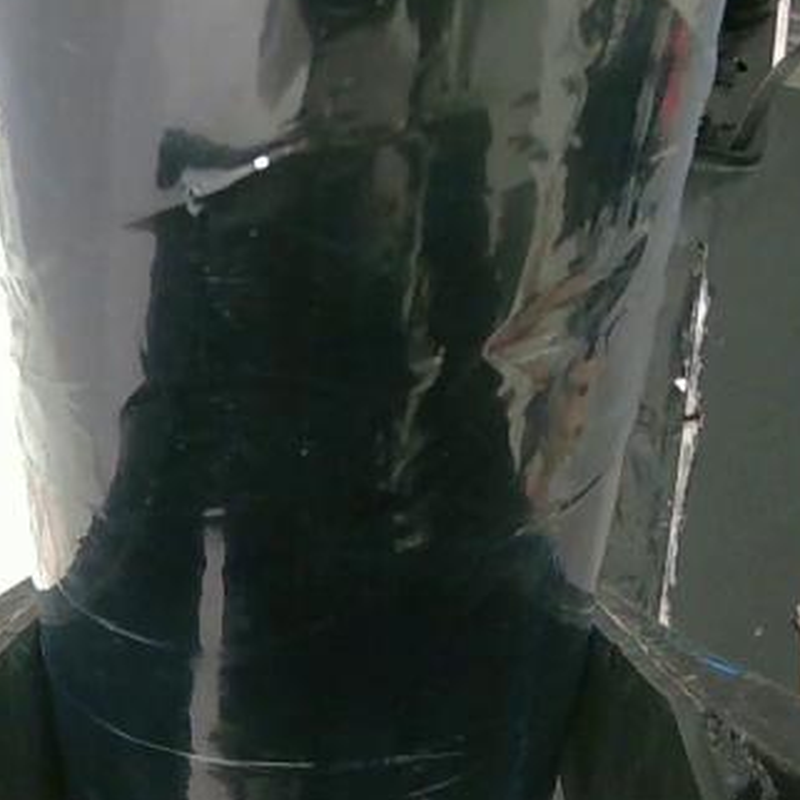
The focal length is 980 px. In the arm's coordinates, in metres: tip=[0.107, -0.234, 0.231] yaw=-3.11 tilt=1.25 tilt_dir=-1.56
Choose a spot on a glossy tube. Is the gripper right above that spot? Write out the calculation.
Glossy tube: at (340, 125)
Where the gripper would land: (320, 583)
Gap right in the image ≈ -0.004 m
Gap up in the image ≈ 0.008 m
Image right, in the arm's axes = (cos(yaw), sin(yaw)) = (cos(-3.11), sin(-3.11)) = (-1.000, -0.032)
Image up, in the arm's axes = (-sin(yaw), cos(yaw)) = (0.032, -1.000)
Move = gap right × image right + gap up × image up = -0.004 × (-1.000, -0.032) + 0.008 × (0.032, -1.000) = (0.004, -0.008) m
Goal = tip + move = (0.107, -0.234) + (0.004, -0.008) = (0.111, -0.242) m
Length of the move = √(0.004² + (-0.008)²) = 0.009 m
Lined up (within 0.02 m)? 0.009 < 0.02, so yes
